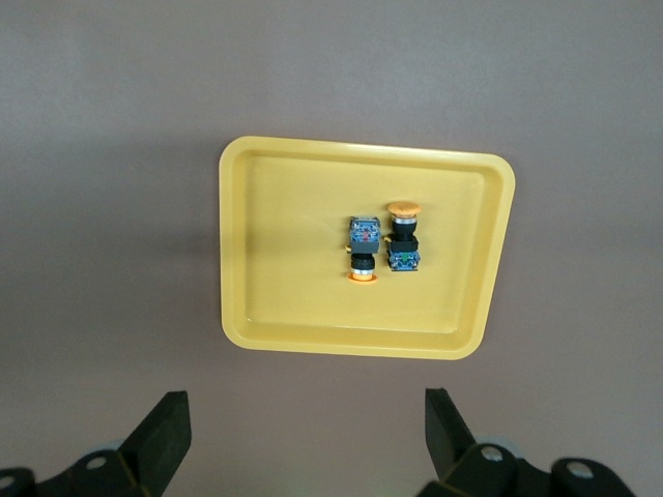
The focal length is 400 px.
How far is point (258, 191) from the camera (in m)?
0.481
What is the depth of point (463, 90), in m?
0.446
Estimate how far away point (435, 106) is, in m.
0.451
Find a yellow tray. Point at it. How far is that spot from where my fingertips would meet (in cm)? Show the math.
Where the fingertips would meet: at (307, 396), depth ≈ 16.4 cm
Yellow tray: at (291, 192), depth ≈ 48.2 cm
Ahead = object depth − fingertip depth = 48.2 − 16.4 = 31.8 cm
Right of the fingertips ≈ -4.0 cm
Down from the fingertips ≈ -12.9 cm
Distance = √(ahead² + right² + down²) = √(31.8² + (-4.0)² + (-12.9)²) = 34.5 cm
